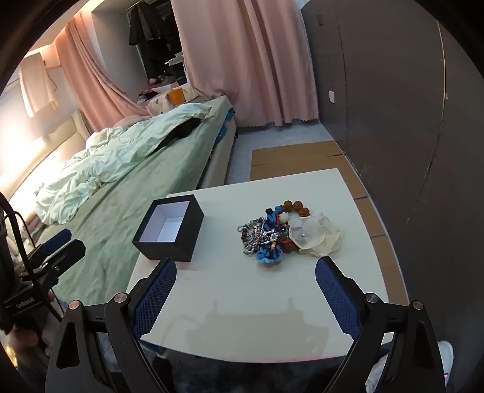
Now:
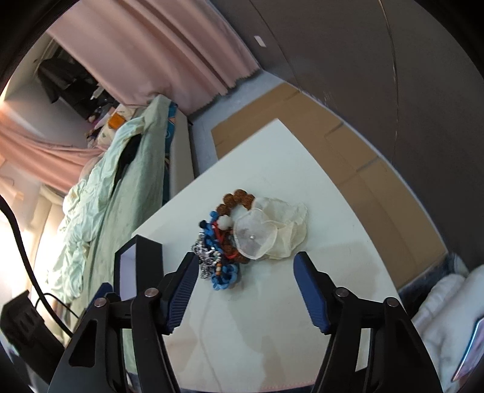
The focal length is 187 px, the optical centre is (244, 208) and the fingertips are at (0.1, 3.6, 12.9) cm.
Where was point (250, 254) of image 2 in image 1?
[300, 245]
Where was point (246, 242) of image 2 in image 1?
[297, 237]
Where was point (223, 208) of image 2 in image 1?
[283, 209]
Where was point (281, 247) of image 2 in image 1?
[323, 248]
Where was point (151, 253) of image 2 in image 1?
[196, 217]
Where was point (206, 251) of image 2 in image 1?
[264, 231]
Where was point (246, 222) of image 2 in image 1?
[302, 223]
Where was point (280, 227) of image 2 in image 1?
[328, 234]
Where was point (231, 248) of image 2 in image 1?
[284, 236]
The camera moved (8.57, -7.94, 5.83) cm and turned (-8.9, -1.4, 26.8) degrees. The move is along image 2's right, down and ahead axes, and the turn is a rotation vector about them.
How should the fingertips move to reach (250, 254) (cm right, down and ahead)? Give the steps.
Match in image 1: (300, 245)
Lens distortion: small
Corrected for the turn = (300, 245) rotated by (8.9, 1.4, -26.8) degrees = (308, 187)
Disparity in y = 187 - 254 = -67 px
Pixels from centre = 187 - 208 = -21 px
Depth = (focal length · move down - pixels from centre · move ahead) / disparity = (187 · (-7.94) - (-21) · 5.83) / (-67) = (-1484.78 - (-122.43)) / (-67) = -1362.35 / (-67) = 20.3 cm
Right of the camera = (x - centre x) · depth / focal length = (250 - 244) · 20.3 / 187 = 0.7 cm
Down from the camera = (y - centre y) · depth / focal length = (254 - 208) · 20.3 / 187 = 5.0 cm
From the fingertips = (right, down, depth) - fingertips = (0.7, 5.0, 20.3) - (0.1, 3.6, 12.9) = (0.6, 1.4, 7.4) cm
Between the fingers? no
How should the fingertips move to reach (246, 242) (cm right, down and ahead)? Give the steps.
Match in image 1: (297, 237)
Lens distortion: small
Corrected for the turn = (297, 237) rotated by (8.9, 1.4, -26.8) degrees = (302, 181)
Disparity in y = 181 - 242 = -61 px
Pixels from centre = 181 - 208 = -27 px
Depth = (focal length · move down - pixels from centre · move ahead) / disparity = (187 · (-7.94) - (-27) · 5.83) / (-61) = (-1484.78 - (-157.41)) / (-61) = -1327.37 / (-61) = 21.8 cm
Right of the camera = (x - centre x) · depth / focal length = (246 - 244) · 21.8 / 187 = 0.2 cm
Down from the camera = (y - centre y) · depth / focal length = (242 - 208) · 21.8 / 187 = 4.0 cm
From the fingertips = (right, down, depth) - fingertips = (0.2, 4.0, 21.8) - (0.1, 3.6, 12.9) = (0.1, 0.4, 8.9) cm
Between the fingers? no
